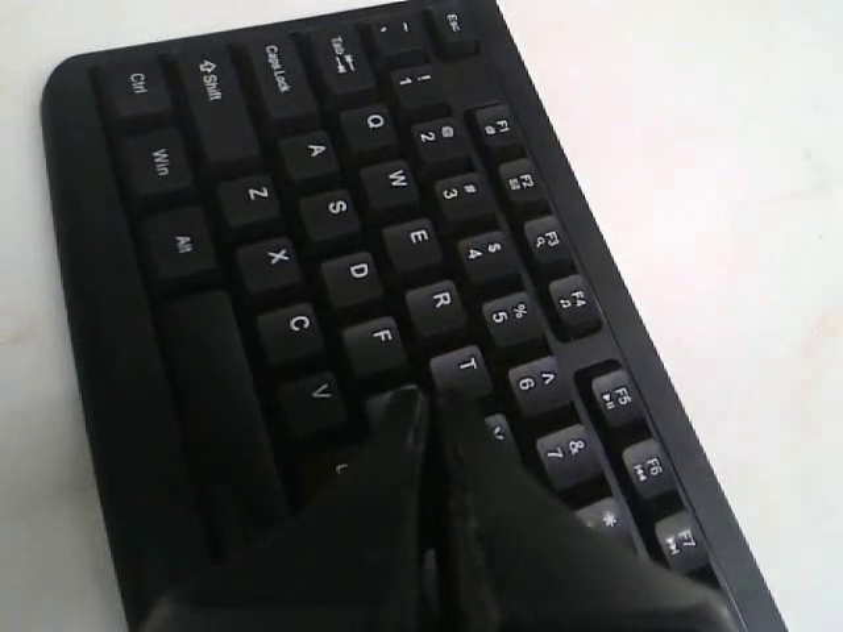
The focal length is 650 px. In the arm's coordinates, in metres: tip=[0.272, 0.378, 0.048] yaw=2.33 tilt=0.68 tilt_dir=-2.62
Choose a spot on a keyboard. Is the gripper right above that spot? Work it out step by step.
Keyboard: pixel (323, 213)
Spot straight below the gripper: (391, 476)
Offset right in the picture ≈ -0.020 m
Offset up in the picture ≈ 0.069 m
Picture right, in the arm's axes = (cos(yaw), sin(yaw)) = (cos(2.33), sin(2.33)) = (-0.688, 0.725)
Picture up, in the arm's axes = (-sin(yaw), cos(yaw)) = (-0.725, -0.688)
Move = offset right · picture right + offset up · picture up = -0.020 · (-0.688, 0.725) + 0.069 · (-0.725, -0.688) = (-0.036, -0.062) m
New position = tip + move = (0.272, 0.378) + (-0.036, -0.062) = (0.236, 0.316) m
Length of the move = √((-0.036)² + (-0.062)²) = 0.072 m
Lined up (within 0.02 m)? 0.072 ≥ 0.02, so no
